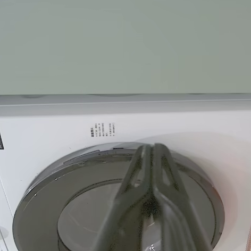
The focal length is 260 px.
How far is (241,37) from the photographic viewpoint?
0.476m

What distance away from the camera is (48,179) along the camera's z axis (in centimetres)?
54.1

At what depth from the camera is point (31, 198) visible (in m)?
0.553

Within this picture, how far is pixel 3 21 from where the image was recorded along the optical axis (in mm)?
452

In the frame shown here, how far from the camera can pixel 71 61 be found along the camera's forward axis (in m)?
0.485

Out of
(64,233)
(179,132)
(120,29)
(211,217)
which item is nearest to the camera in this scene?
(120,29)

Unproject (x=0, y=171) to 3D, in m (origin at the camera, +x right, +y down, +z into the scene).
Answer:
(-0.262, 0.099, 0.572)

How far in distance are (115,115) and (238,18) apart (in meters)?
0.292

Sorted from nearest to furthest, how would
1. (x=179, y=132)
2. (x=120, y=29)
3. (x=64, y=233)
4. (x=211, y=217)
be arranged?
(x=120, y=29)
(x=179, y=132)
(x=211, y=217)
(x=64, y=233)

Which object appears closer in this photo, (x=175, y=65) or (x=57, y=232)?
(x=175, y=65)

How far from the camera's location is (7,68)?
486 millimetres

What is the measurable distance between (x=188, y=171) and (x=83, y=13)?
36.0 centimetres

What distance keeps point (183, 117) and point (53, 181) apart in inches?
11.67

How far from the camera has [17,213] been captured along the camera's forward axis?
57.2cm

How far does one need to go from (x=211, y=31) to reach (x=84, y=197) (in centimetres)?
44.0

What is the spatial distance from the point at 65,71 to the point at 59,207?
1.002ft

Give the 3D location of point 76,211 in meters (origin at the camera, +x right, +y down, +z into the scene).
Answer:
(-0.114, 0.204, 0.626)

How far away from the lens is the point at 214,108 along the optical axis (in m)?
0.530

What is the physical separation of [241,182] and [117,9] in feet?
1.582

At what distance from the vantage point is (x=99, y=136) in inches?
21.20

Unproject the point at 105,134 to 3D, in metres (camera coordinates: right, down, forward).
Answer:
(-0.039, 0.020, 0.537)

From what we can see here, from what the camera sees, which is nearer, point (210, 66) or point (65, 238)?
point (210, 66)

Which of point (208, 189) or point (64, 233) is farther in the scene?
point (64, 233)
